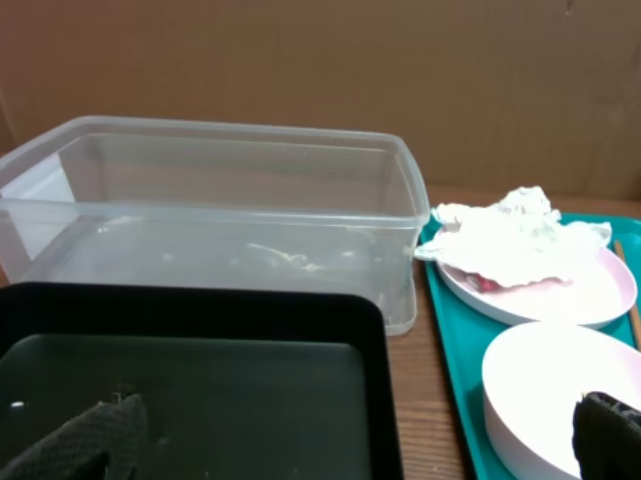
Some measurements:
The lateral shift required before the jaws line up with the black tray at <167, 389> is thirteen centimetres to the left.
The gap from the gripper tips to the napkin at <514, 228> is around thirty-six centimetres.
